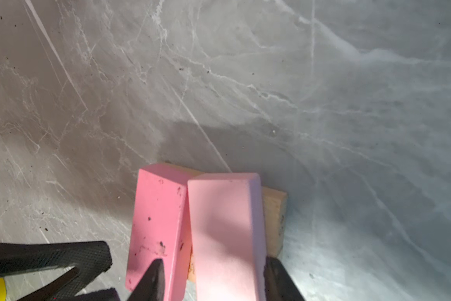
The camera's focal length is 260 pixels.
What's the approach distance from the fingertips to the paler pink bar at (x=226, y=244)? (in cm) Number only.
1.3

